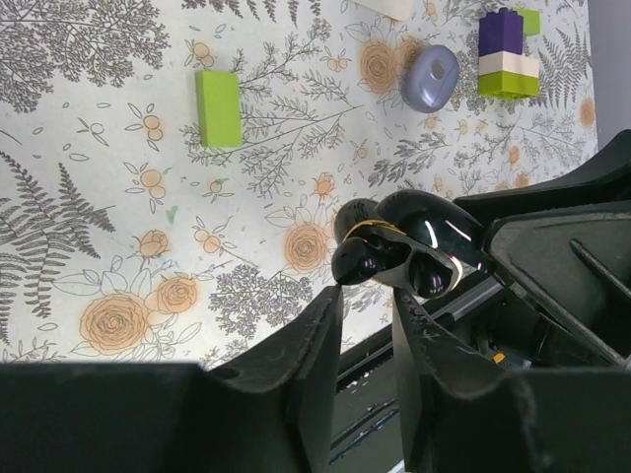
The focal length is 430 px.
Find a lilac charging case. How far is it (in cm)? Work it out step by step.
Position in the image: (432, 78)
Edges: (413, 108), (451, 51)
Size in pixels = √((451 - 413)² + (108 - 51)²) = 69 px
Physical size ≈ 6.3 cm
Distance = focal length · physical size / size in pixels = 430 · 6.3 / 69 = 39.3 cm
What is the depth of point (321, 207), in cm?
36.1
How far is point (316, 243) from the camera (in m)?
0.362
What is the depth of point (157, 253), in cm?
28.9
